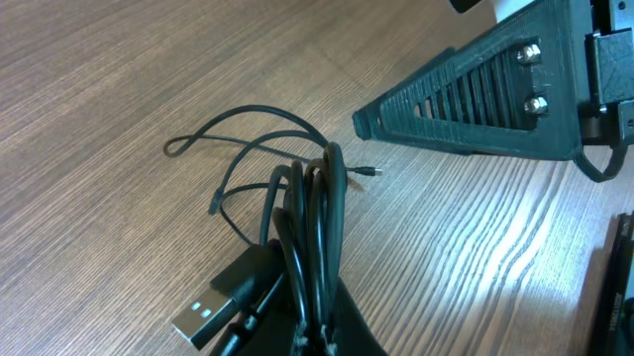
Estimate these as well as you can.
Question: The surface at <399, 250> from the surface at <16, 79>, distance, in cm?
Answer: 41.8

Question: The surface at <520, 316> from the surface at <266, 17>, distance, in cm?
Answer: 45.2

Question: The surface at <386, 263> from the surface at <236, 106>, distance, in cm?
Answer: 23.0

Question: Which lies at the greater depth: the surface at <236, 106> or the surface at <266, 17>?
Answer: surface at <266, 17>

